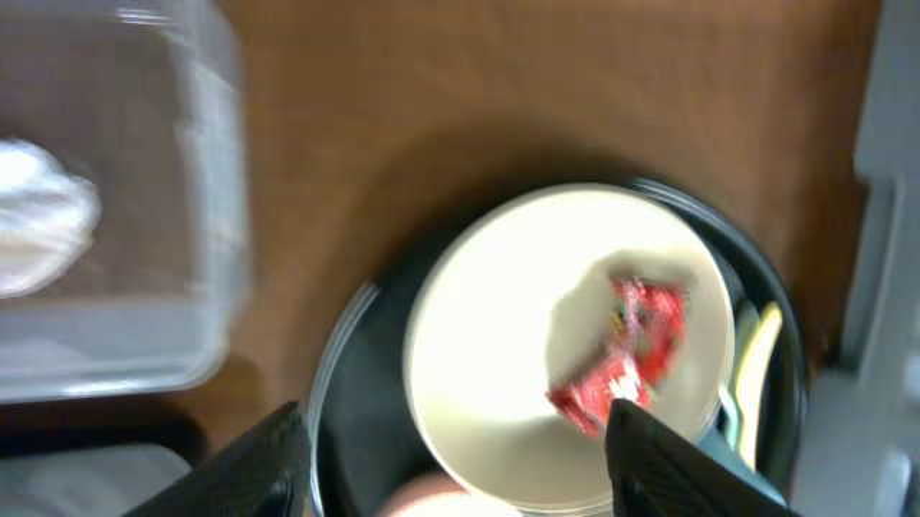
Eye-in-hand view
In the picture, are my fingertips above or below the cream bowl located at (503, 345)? In the picture, the fingertips are below the cream bowl located at (503, 345).
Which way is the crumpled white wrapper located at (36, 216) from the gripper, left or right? I'd say left.
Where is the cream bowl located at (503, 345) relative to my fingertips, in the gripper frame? You'd move 29 millimetres right, 122 millimetres down and 191 millimetres forward.
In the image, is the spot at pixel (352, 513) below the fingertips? Yes.
